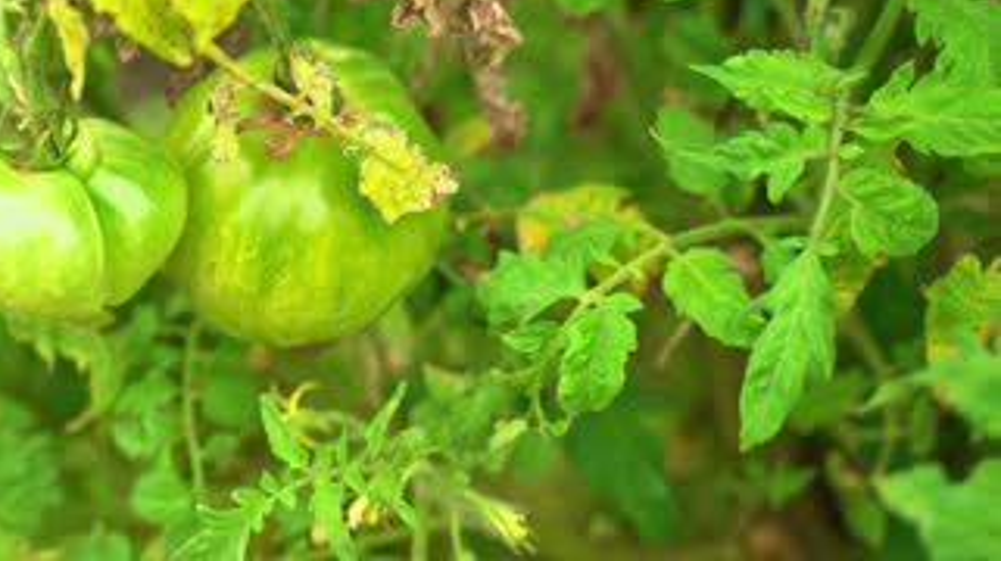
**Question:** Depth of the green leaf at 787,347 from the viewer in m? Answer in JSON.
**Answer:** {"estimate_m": 0.662}

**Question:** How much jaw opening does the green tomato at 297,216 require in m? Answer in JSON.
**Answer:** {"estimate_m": 0.085}

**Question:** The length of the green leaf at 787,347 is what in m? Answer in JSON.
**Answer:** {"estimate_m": 0.051}

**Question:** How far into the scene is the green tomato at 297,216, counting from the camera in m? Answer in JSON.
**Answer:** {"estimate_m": 0.711}

